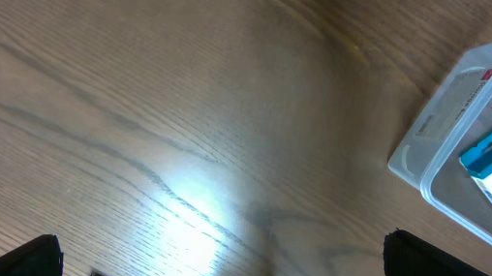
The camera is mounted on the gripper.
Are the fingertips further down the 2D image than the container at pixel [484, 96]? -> yes
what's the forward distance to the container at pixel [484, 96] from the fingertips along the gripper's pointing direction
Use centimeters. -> 17.7 centimeters
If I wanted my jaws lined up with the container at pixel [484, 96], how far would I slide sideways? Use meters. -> right 0.211 meters
